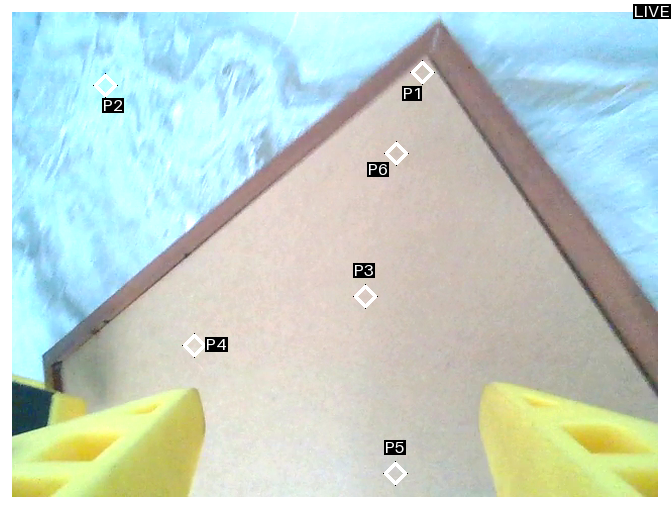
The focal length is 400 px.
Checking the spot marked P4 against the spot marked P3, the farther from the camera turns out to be the spot marked P4.
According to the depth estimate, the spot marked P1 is 223 millimetres from the camera.
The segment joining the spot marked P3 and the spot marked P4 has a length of 145 millimetres.
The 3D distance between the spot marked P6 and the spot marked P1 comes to 49 millimetres.
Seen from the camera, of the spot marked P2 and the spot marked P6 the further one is the spot marked P2.
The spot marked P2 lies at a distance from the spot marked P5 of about 452 millimetres.
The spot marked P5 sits 200 millimetres from the camera.
